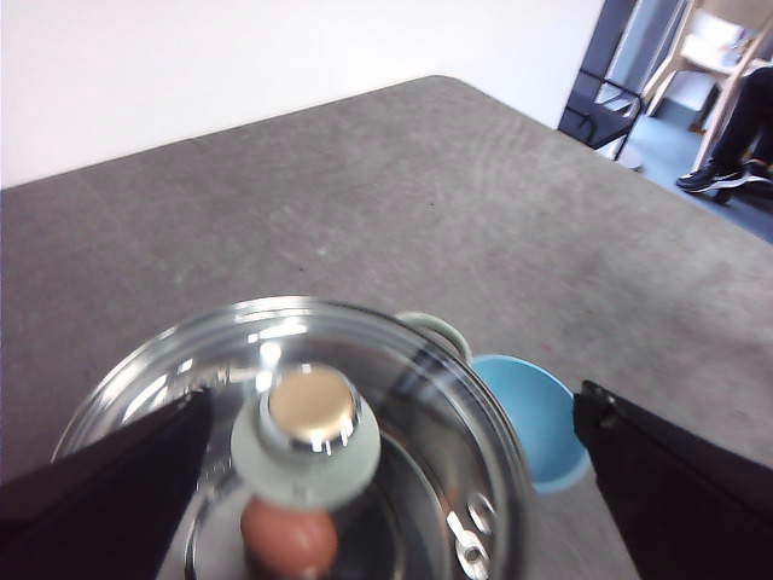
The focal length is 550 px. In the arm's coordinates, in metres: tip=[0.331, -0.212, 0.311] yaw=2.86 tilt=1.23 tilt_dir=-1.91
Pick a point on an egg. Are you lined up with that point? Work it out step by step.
Egg: at (294, 543)
Where the gripper would land, going straight down: below the picture
Gap right in the picture ≈ -0.029 m
Gap up in the picture ≈ 0.063 m
Picture right, in the arm's axes = (cos(yaw), sin(yaw)) = (cos(2.86), sin(2.86)) = (-0.961, 0.278)
Picture up, in the arm's axes = (-sin(yaw), cos(yaw)) = (-0.278, -0.961)
Move = gap right × picture right + gap up × picture up = -0.029 × (-0.961, 0.278) + 0.063 × (-0.278, -0.961) = (0.010, -0.069) m
Goal = tip + move = (0.331, -0.212) + (0.010, -0.069) = (0.341, -0.281) m
Length of the move = √(0.010² + (-0.069)²) = 0.070 m
Lined up (within 0.02 m)? 0.070 ≥ 0.02, so no
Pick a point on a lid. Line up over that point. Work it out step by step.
Lid: at (312, 375)
Where the gripper would land, going straight down: below the picture
Gap right in the picture ≈ -0.026 m
Gap up in the picture ≈ 0.090 m
Picture right, in the arm's axes = (cos(yaw), sin(yaw)) = (cos(2.86), sin(2.86)) = (-0.961, 0.278)
Picture up, in the arm's axes = (-sin(yaw), cos(yaw)) = (-0.278, -0.961)
Move = gap right × picture right + gap up × picture up = -0.026 × (-0.961, 0.278) + 0.090 × (-0.278, -0.961) = (0.000, -0.094) m
Goal = tip + move = (0.331, -0.212) + (0.000, -0.094) = (0.331, -0.306) m
Length of the move = √(0.000² + (-0.094)²) = 0.094 m
Lined up to begin with (within 0.02 m)? 0.094 ≥ 0.02, so no
